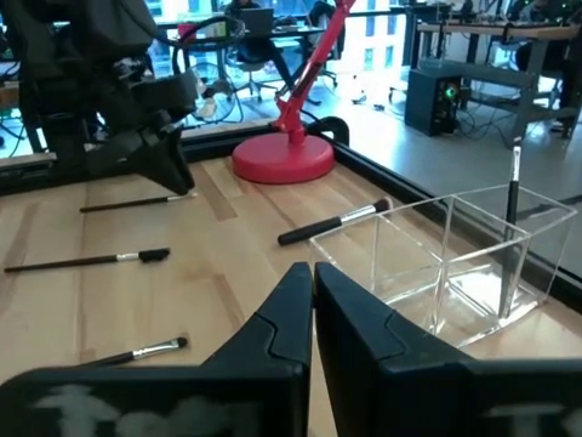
In the real scene, the spot at <547, 186> and the spot at <315, 181> are separated by 246 centimetres, point to point.
Between the spot at <159, 198> and the spot at <547, 186>, the one more in the foreground is the spot at <159, 198>.
Seen from the camera, of the spot at <46, 129> and the spot at <372, 214> the further one is the spot at <46, 129>.
Relative to the camera, the spot at <315, 181> sits at a depth of 53 centimetres.
